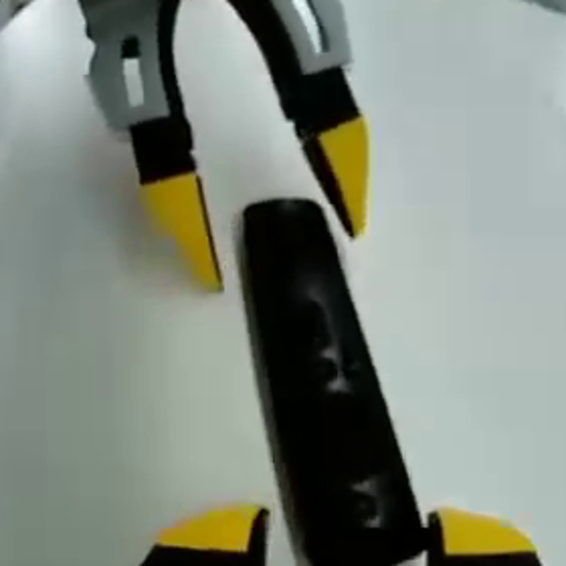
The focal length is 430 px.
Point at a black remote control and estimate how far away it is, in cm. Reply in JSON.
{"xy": [348, 496], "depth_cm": 12.1}
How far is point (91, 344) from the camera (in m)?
0.155
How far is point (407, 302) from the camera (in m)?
0.193
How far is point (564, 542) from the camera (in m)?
0.139
